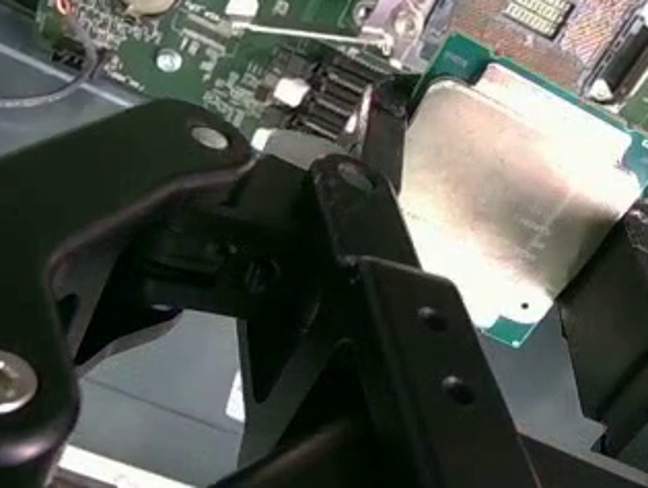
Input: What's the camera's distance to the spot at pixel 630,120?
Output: From where the picture was taken, the spot at pixel 630,120 is about 268 millimetres away.
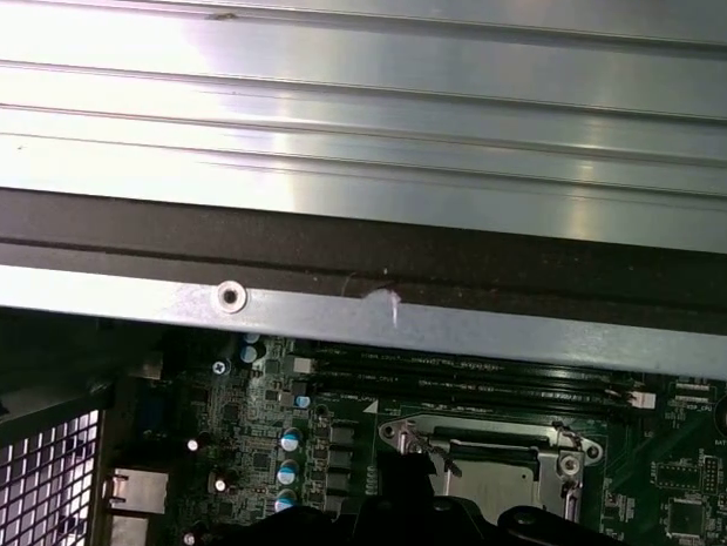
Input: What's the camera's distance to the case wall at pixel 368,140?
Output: From where the picture was taken, the case wall at pixel 368,140 is about 235 millimetres away.
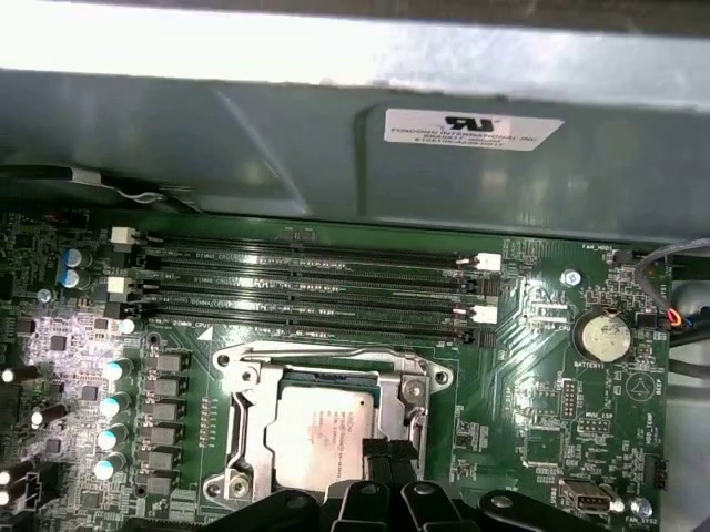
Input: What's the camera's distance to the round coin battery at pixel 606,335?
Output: From where the picture was taken, the round coin battery at pixel 606,335 is about 180 millimetres away.
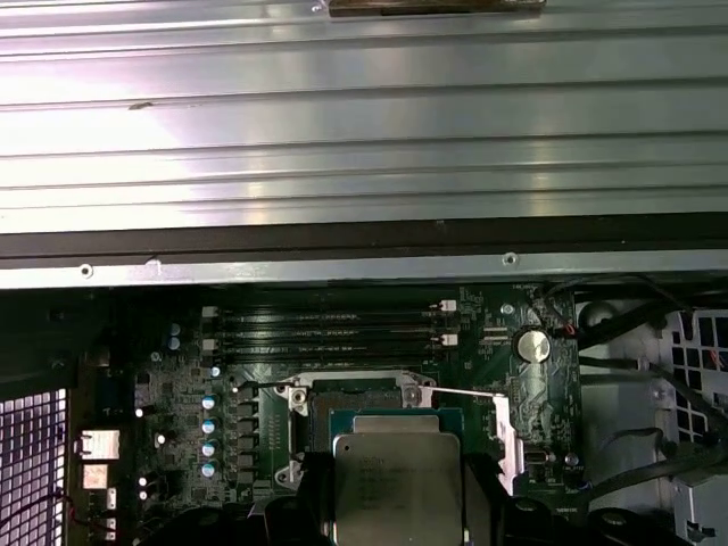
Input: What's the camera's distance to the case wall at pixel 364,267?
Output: From where the picture was taken, the case wall at pixel 364,267 is about 144 millimetres away.
